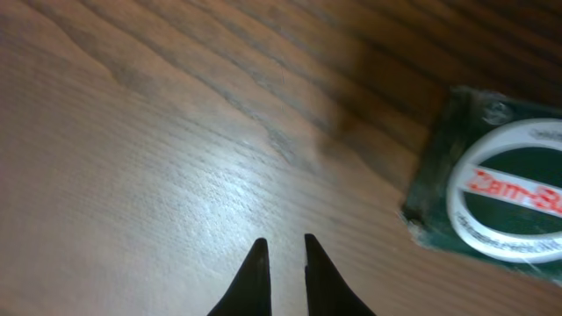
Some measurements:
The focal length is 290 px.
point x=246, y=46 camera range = 12.5 centimetres.
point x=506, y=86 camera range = 11.6 centimetres.
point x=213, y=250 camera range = 15.9 centimetres.
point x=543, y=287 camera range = 13.9 centimetres.
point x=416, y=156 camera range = 12.9 centimetres.
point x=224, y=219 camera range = 15.2 centimetres.
